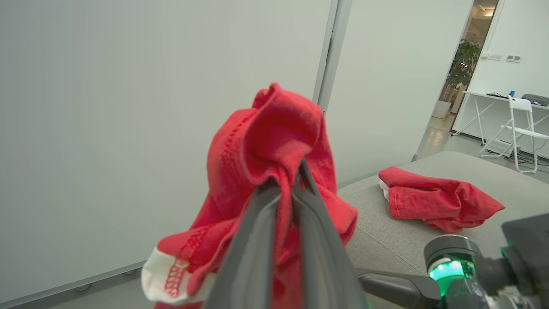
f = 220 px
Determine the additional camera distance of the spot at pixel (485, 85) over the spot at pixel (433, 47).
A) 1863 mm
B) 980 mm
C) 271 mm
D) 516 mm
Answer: A
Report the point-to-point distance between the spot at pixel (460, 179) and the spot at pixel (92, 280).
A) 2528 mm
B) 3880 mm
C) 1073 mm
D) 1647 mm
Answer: C
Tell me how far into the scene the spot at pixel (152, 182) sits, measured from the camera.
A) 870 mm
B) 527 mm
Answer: B
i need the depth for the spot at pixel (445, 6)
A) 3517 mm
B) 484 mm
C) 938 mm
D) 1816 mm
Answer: C
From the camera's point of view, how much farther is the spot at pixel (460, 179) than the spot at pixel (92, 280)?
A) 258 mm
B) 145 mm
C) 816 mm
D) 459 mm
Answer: B
